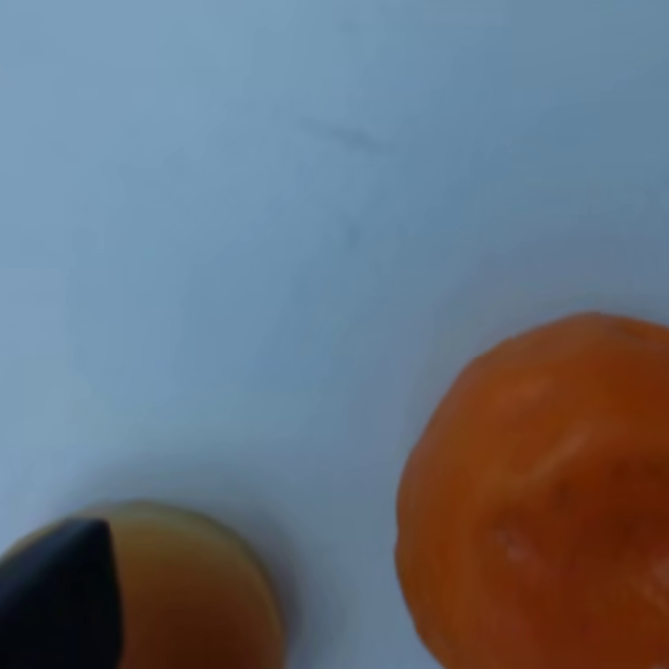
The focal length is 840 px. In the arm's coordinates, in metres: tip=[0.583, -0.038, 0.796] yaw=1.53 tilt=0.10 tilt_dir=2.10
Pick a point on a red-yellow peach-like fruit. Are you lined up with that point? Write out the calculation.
Red-yellow peach-like fruit: pixel (173, 587)
Going straight down, the gripper lands at: (435, 471)
Gap right in the picture ≈ -0.049 m
Gap up in the picture ≈ -0.028 m
Picture right, in the arm's axes = (cos(yaw), sin(yaw)) = (cos(1.53), sin(1.53)) = (0.041, 0.999)
Picture up, in the arm's axes = (-sin(yaw), cos(yaw)) = (-0.999, 0.041)
Move = gap right × picture right + gap up × picture up = -0.049 × (0.041, 0.999) + (-0.028) × (-0.999, 0.041) = (0.026, -0.050) m
Goal = tip + move = (0.583, -0.038) + (0.026, -0.050) = (0.609, -0.088) m
Length of the move = √(0.026² + (-0.050)²) = 0.056 m
Lined up (within 0.02 m)? 0.056 ≥ 0.02, so no
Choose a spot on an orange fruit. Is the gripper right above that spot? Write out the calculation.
Orange fruit: pixel (602, 488)
Going straight down, the gripper lands at: (435, 471)
Gap right in the picture ≈ 0.024 m
Gap up in the picture ≈ 0.005 m (measured parallel to the ground, though from here the point appears below the landing spot)
Picture right, in the arm's axes = (cos(yaw), sin(yaw)) = (cos(1.53), sin(1.53)) = (0.041, 0.999)
Picture up, in the arm's axes = (-sin(yaw), cos(yaw)) = (-0.999, 0.041)
Move = gap right × picture right + gap up × picture up = 0.024 × (0.041, 0.999) + 0.005 × (-0.999, 0.041) = (-0.004, 0.024) m
Goal = tip + move = (0.583, -0.038) + (-0.004, 0.024) = (0.579, -0.014) m
Length of the move = √((-0.004)² + 0.024²) = 0.024 m
Lined up (within 0.02 m)? 0.024 ≥ 0.02, so no
